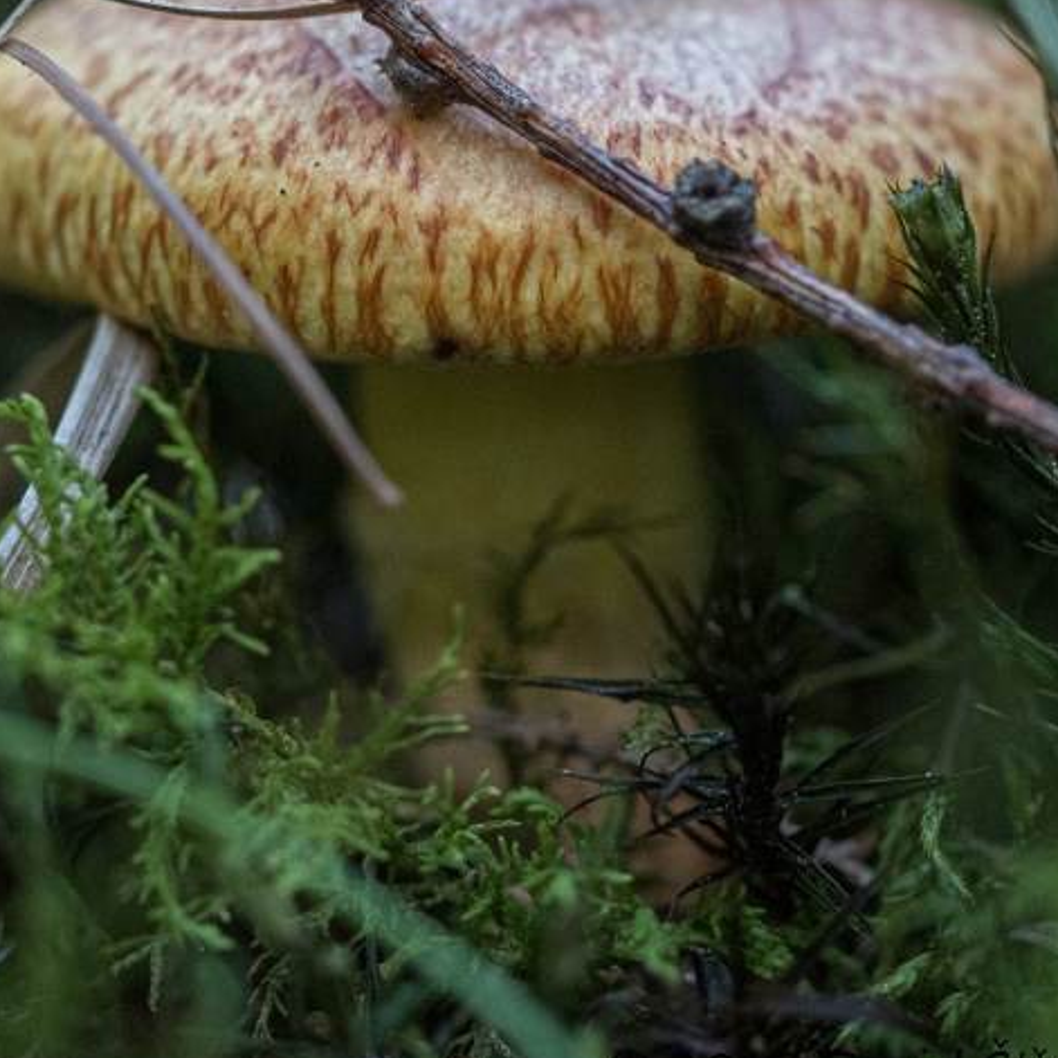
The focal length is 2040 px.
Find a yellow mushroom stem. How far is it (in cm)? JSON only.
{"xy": [497, 517], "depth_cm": 14.0}
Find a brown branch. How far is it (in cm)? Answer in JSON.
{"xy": [776, 275], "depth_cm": 10.7}
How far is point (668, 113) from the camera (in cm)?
11.6
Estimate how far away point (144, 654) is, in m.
0.108
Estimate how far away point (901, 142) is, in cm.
12.0
